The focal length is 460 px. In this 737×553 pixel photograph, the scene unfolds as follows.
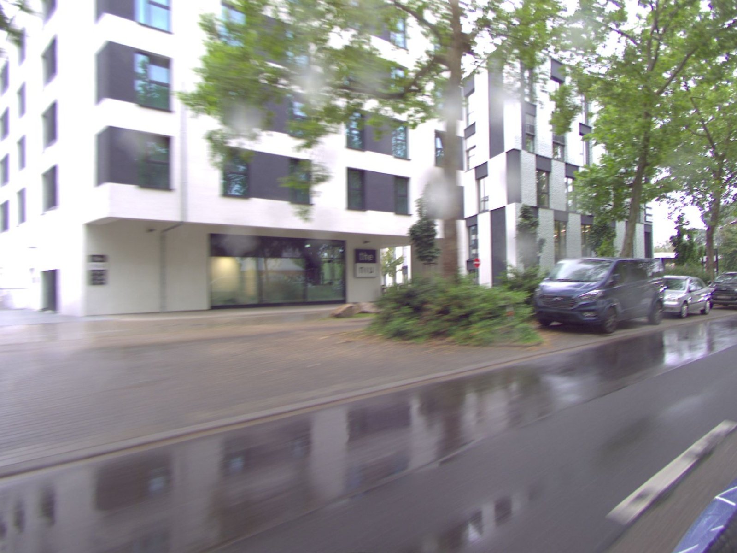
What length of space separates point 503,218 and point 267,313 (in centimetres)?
2063

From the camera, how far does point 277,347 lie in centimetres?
934

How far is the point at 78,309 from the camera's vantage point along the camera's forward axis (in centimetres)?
1908

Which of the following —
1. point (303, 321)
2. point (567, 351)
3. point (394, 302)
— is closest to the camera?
point (567, 351)

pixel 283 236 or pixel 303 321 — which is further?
pixel 283 236

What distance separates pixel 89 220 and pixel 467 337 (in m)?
16.0

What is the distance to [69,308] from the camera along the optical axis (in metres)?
20.1

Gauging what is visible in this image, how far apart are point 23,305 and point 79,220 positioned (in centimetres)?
1202

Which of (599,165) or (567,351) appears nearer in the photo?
(567,351)

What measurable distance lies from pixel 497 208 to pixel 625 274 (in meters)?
22.0

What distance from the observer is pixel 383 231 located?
24546 mm

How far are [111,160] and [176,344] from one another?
10331mm

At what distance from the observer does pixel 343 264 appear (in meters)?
26.8

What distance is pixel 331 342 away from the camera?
10.0 meters

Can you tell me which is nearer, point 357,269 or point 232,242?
point 232,242

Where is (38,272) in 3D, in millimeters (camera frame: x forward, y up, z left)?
(23947, 226, 17413)

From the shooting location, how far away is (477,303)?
10.4m

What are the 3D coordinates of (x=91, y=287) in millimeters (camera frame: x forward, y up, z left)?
(18789, -436, 11471)

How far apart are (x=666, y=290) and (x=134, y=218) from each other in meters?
18.8

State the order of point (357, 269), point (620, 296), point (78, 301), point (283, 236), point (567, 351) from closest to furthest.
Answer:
point (567, 351) → point (620, 296) → point (78, 301) → point (283, 236) → point (357, 269)

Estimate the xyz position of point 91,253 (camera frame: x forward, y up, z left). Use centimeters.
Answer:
(1881, 92, 1148)

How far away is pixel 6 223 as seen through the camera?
30467 mm

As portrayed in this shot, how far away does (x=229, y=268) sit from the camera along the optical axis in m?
69.6
